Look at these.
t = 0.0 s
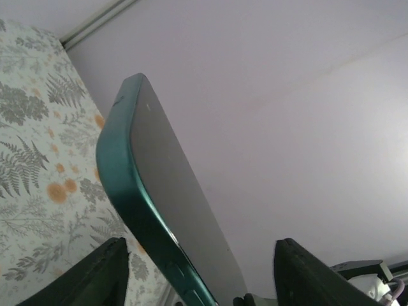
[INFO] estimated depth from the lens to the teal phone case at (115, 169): 5.4 cm
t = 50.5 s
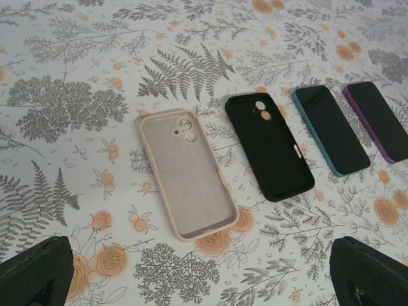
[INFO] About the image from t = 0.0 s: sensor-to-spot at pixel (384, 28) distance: 66.9 cm
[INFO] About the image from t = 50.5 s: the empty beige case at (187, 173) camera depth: 32.3 cm
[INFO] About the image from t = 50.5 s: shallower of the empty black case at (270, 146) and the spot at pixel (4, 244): the spot at pixel (4, 244)
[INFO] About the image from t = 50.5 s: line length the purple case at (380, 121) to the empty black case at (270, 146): 22.1 cm
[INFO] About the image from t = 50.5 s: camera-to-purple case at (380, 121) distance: 45.5 cm
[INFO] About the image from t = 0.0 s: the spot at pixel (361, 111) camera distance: 71.6 cm
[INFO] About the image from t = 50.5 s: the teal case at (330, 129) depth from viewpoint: 41.3 cm
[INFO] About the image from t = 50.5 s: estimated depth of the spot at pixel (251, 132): 36.9 cm
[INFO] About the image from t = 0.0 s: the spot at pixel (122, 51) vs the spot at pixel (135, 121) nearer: the spot at pixel (135, 121)
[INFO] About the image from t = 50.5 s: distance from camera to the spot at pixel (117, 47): 37.5 cm
